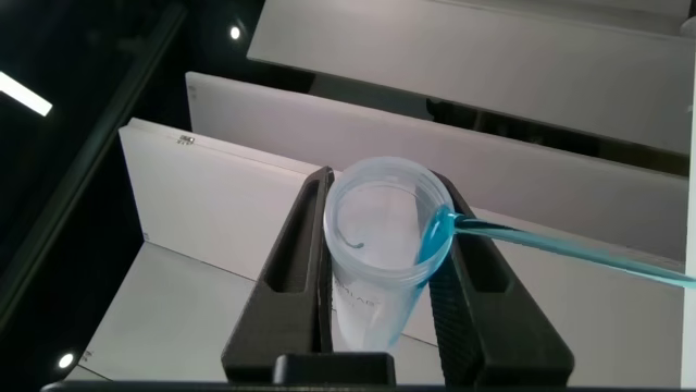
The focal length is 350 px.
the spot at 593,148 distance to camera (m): 1.32
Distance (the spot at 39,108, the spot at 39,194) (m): 0.51
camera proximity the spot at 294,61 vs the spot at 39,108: spot at 294,61
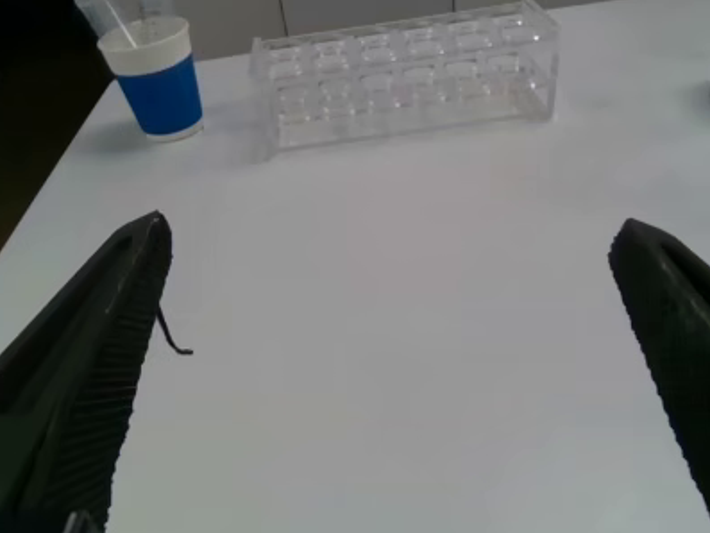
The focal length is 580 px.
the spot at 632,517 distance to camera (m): 0.24
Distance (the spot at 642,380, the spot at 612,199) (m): 0.15
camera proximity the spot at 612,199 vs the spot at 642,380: spot at 642,380
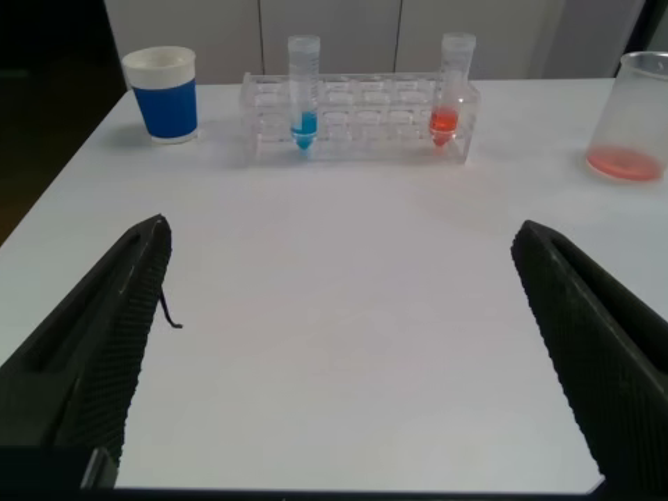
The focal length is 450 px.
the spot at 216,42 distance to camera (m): 1.25
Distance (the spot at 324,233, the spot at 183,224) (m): 0.13
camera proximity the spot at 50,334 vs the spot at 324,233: spot at 50,334
